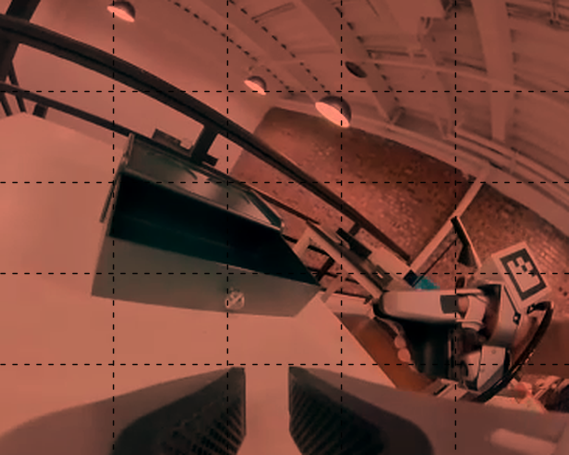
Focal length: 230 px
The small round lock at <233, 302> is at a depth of 19.7 centimetres.
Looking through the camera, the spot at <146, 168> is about 25.3 centimetres away.
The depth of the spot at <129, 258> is 13.7 centimetres.
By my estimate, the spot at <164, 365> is 13.2 centimetres from the camera.
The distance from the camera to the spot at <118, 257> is 13.2 centimetres.
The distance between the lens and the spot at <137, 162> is 24.8 centimetres.
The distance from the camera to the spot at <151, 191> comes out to 25.6 centimetres.
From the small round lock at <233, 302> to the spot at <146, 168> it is 19.2 centimetres.
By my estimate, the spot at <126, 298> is 15.3 centimetres from the camera.
